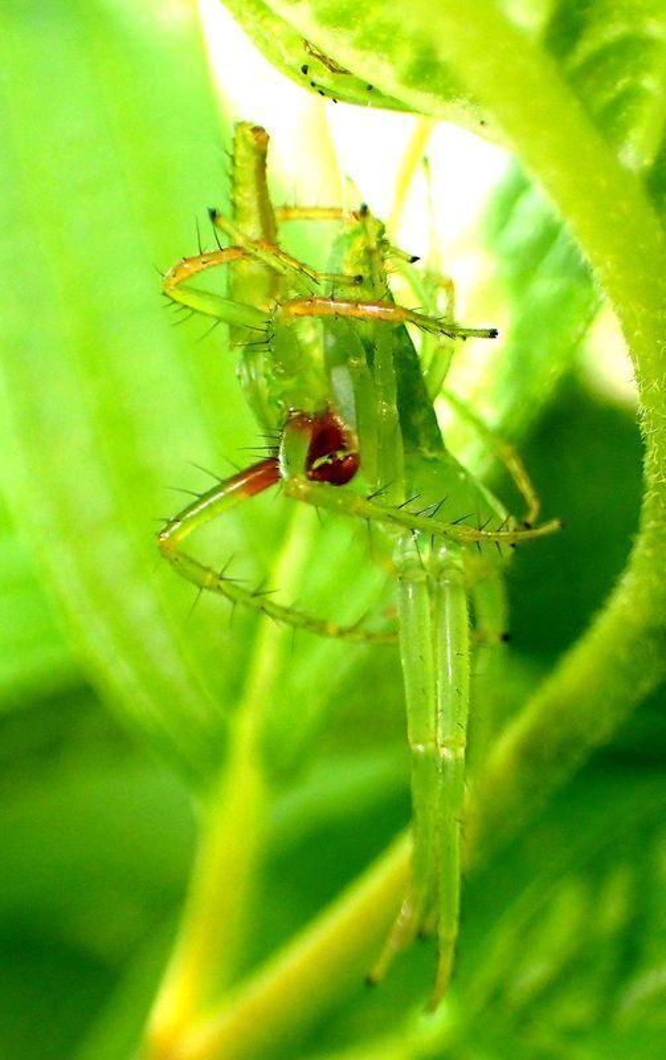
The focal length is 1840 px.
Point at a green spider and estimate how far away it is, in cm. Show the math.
Location: (364, 475)
Edge pixels: (258, 130), (444, 991)
Span in the image = √((444 − 258)² + (991 − 130)²) = 881 px
True span ≈ 3.8 cm
Depth = focal length × true span ÷ span in the image = 1840 × 3.8 ÷ 881 = 7.9 cm
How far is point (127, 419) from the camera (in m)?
0.094
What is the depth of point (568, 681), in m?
0.078
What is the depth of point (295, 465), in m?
0.079
